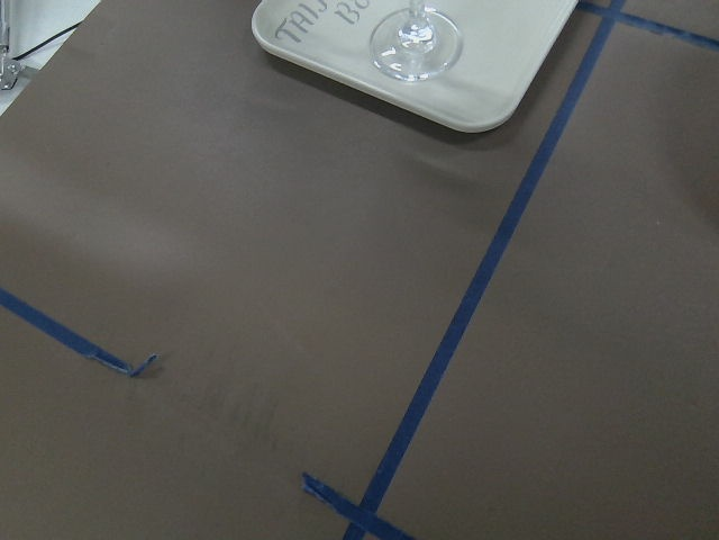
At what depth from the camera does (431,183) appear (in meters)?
0.361

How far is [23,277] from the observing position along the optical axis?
1.208ft

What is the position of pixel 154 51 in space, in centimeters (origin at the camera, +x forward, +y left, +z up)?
(43.3, 17.1, 18.4)

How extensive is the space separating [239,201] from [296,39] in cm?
14.8

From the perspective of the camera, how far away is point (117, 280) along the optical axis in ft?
1.180

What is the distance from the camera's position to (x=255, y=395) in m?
0.321

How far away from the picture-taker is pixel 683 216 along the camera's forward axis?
333mm

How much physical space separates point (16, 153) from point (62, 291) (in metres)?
0.135

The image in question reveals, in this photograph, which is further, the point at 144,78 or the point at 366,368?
the point at 144,78

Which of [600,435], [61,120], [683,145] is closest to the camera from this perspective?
[600,435]

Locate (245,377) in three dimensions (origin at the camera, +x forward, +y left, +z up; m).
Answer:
(0.326, 0.071, -0.065)

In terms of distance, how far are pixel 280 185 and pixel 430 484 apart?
8.69 inches

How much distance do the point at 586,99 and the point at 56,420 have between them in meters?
0.416

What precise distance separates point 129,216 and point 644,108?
37.3 centimetres

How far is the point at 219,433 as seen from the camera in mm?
315

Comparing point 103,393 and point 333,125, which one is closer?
point 103,393

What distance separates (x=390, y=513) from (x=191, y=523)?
0.114 m

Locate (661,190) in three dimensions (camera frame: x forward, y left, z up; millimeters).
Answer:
(341, -197, 54)

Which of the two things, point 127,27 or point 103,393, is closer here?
point 103,393

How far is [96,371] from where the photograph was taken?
337 mm

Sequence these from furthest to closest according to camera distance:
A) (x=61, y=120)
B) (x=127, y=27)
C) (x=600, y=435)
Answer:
(x=127, y=27)
(x=61, y=120)
(x=600, y=435)

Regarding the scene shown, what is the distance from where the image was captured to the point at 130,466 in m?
0.313

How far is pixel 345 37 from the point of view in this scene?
0.416 metres
